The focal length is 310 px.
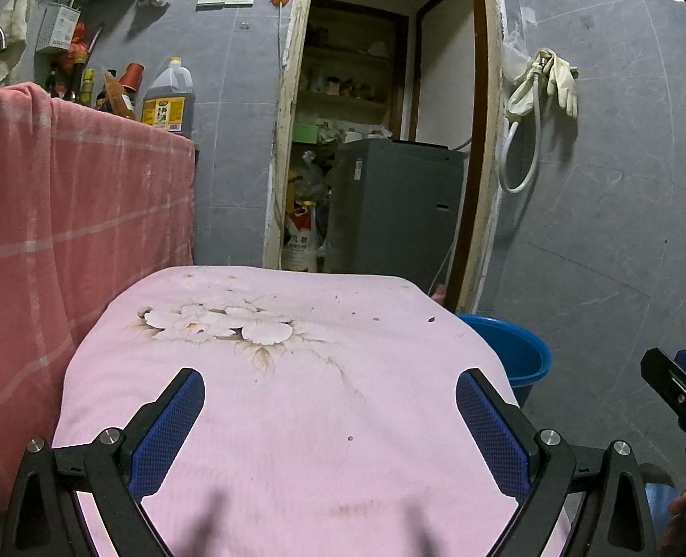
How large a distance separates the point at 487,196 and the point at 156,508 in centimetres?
112.0

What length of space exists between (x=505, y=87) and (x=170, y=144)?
1056 millimetres

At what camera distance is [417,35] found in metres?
1.648

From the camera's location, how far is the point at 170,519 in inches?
4.10

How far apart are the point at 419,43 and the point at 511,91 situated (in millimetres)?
1331

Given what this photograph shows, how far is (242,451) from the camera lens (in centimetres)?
16.1

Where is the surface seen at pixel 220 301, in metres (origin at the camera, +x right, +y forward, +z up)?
(-0.154, 0.362, -0.028)

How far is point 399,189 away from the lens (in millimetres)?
1246

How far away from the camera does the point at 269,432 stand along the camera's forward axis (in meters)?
0.178

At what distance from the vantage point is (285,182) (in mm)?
829

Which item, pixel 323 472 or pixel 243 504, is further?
pixel 323 472

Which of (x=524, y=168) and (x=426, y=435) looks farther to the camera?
(x=524, y=168)

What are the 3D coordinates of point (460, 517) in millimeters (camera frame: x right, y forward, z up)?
(71, 127, -137)

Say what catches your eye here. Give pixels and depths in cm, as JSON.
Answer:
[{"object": "open doorway", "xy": [375, 148], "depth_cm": 115.7}, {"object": "pink cloth", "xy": [305, 396], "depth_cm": 21.2}]

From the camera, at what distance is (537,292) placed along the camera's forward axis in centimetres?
86.3

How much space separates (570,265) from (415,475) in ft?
2.875

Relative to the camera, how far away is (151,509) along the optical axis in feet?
0.345

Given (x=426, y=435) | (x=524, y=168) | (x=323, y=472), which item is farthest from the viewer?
(x=524, y=168)
